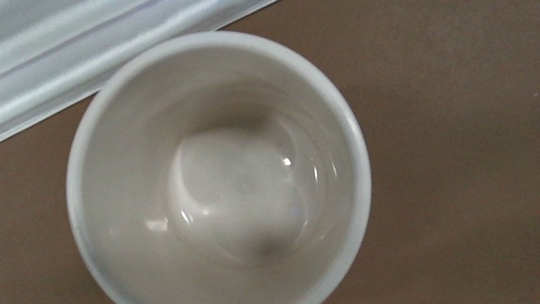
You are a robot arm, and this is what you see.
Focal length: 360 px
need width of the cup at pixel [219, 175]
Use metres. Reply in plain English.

The real-world width of the cup at pixel [219, 175] is close to 0.094 metres.

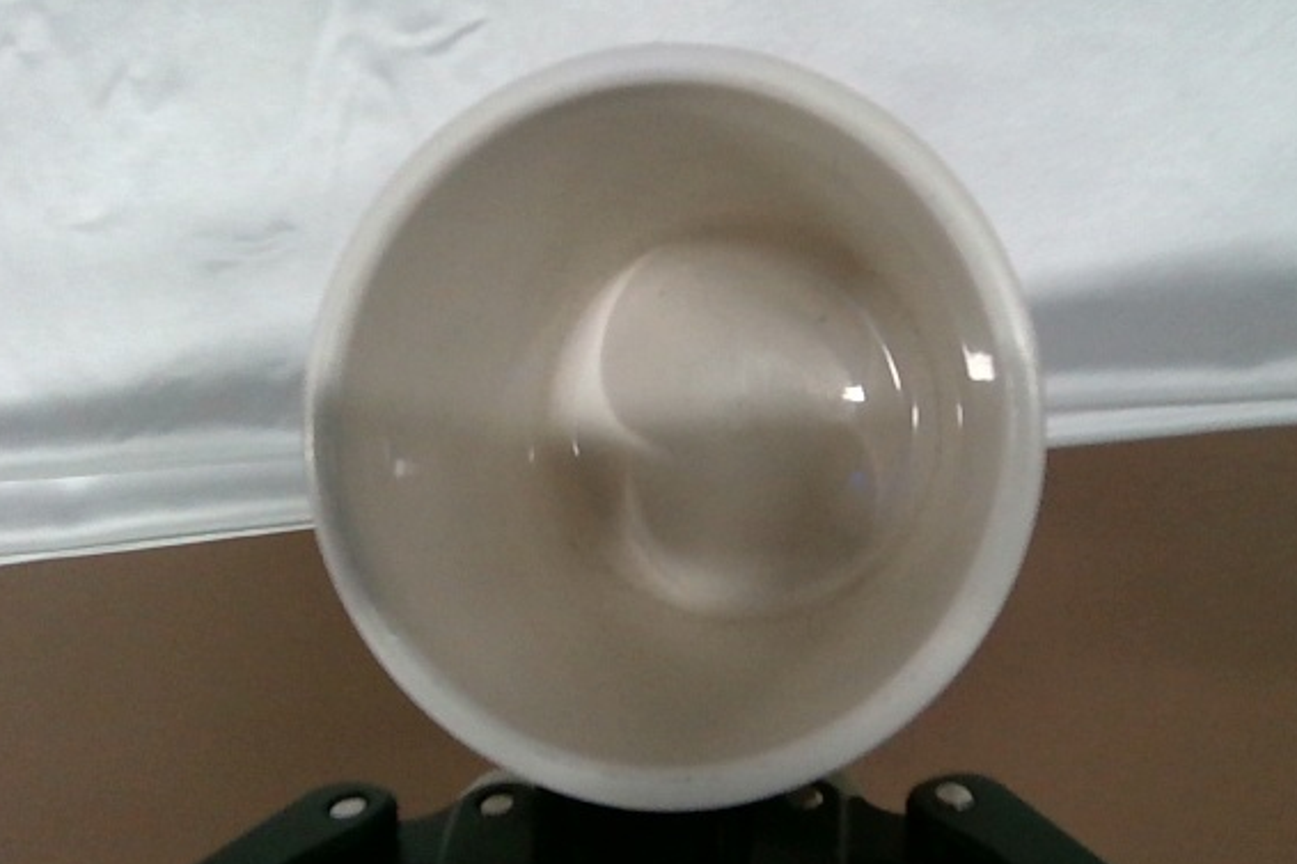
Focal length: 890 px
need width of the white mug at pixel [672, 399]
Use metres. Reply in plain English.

The real-world width of the white mug at pixel [672, 399] is close to 0.093 metres.

